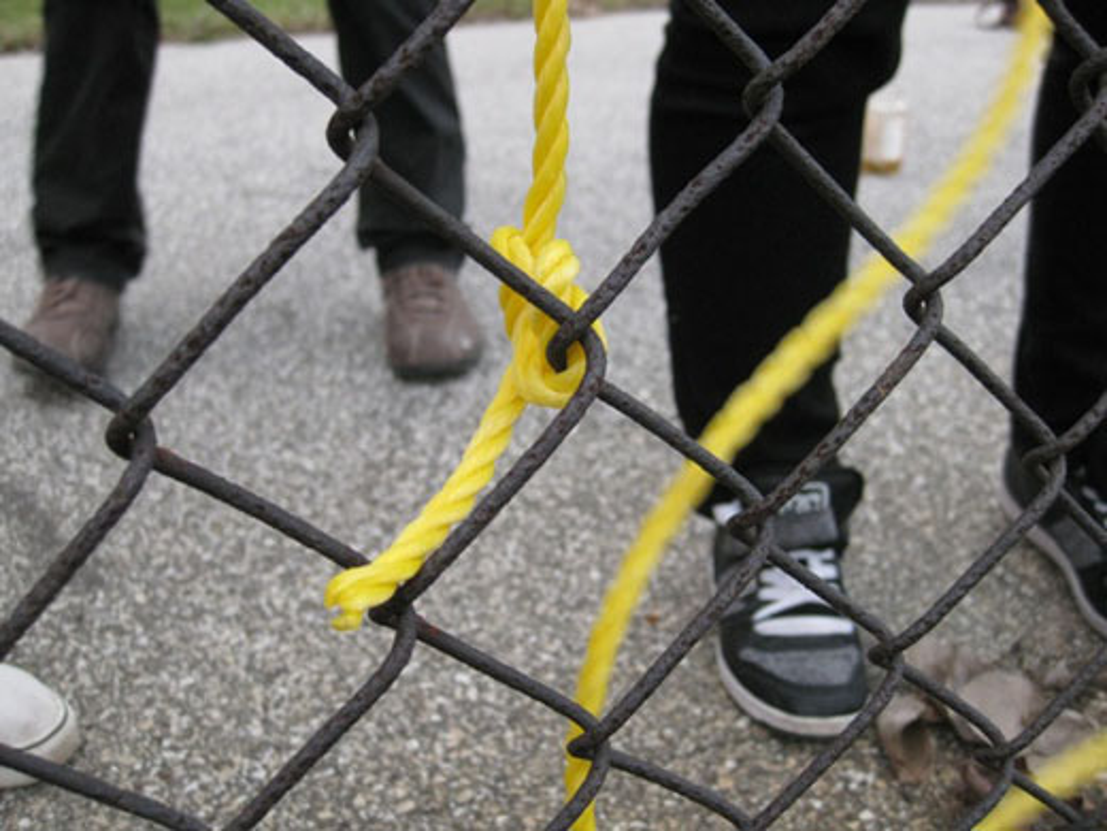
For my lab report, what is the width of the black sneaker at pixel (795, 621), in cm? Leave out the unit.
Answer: 9.5
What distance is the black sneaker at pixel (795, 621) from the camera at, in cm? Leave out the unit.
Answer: 112.3
